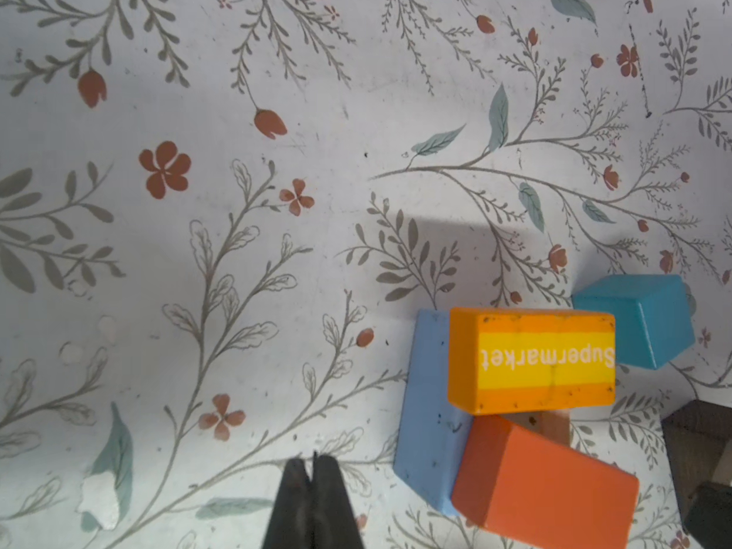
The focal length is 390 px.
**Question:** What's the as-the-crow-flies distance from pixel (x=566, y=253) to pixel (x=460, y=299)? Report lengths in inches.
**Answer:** 2.5 in

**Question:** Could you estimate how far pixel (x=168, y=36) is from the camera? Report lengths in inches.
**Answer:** 4.8 in

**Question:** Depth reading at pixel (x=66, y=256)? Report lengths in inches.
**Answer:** 4.3 in

